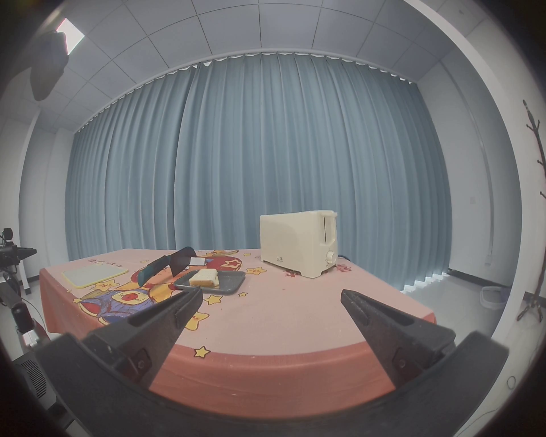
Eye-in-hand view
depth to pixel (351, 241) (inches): 46.5
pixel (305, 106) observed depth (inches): 45.2
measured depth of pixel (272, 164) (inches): 46.6
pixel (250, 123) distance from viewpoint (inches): 46.4
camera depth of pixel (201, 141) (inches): 45.8
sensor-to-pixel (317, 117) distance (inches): 45.5
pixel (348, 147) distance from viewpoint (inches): 45.6
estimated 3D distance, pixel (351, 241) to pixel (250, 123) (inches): 53.7
